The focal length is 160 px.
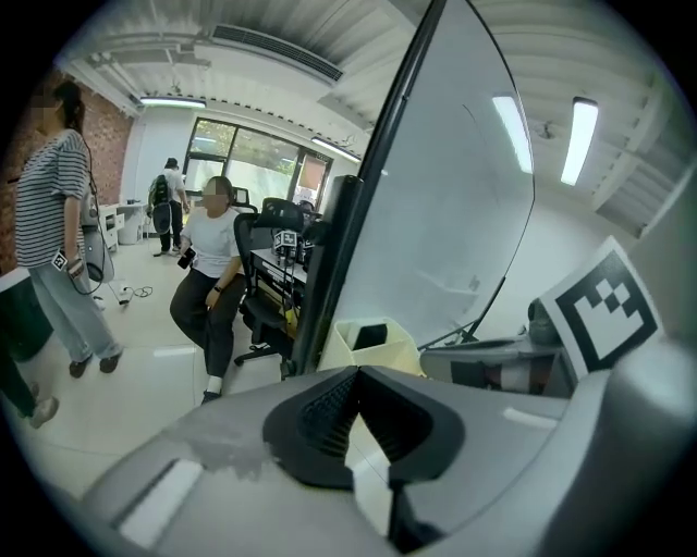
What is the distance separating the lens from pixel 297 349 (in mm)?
227

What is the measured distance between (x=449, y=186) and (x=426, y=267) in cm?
14.6

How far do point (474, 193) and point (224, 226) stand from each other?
1148mm

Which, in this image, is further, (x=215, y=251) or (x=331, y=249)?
(x=215, y=251)

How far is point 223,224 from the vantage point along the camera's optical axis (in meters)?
0.81

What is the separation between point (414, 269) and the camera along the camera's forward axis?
274 millimetres

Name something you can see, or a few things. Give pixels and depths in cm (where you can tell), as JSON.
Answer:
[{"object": "box", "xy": [375, 339]}, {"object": "whiteboard", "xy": [457, 184], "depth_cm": 23.0}]

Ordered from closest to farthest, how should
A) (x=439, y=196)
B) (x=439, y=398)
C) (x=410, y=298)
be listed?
(x=439, y=398), (x=439, y=196), (x=410, y=298)

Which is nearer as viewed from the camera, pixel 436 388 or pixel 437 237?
pixel 436 388

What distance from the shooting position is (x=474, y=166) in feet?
0.76

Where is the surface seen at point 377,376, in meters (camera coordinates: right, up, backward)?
(0.015, -0.054, -0.083)

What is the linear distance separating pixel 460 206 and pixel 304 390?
354 mm

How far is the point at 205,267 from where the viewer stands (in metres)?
0.87

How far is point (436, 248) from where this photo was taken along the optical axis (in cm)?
28.1

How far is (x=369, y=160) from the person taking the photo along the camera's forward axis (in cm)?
14.4

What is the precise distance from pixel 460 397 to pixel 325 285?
0.15 m

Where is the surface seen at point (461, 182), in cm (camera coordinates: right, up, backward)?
(19.4, 17.2, -23.2)

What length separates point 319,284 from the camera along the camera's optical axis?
0.18 metres
